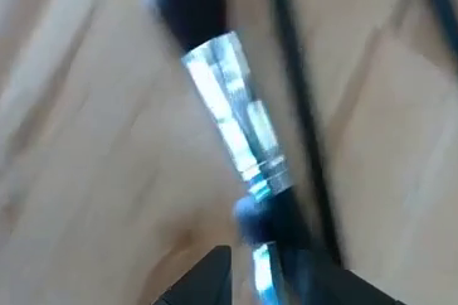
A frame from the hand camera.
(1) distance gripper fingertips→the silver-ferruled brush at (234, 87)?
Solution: about 4.8 centimetres
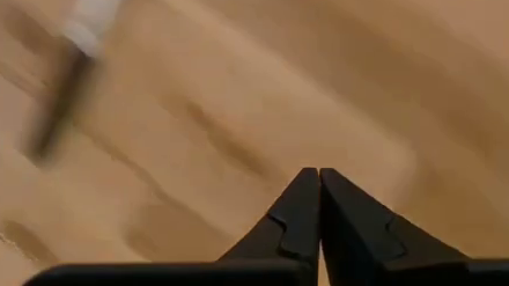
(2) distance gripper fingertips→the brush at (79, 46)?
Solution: about 15.9 centimetres
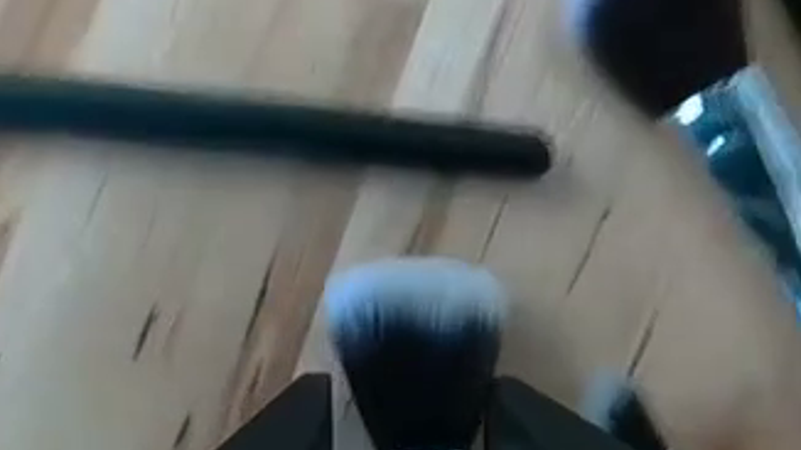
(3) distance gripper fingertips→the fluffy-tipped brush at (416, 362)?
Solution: about 1.9 centimetres
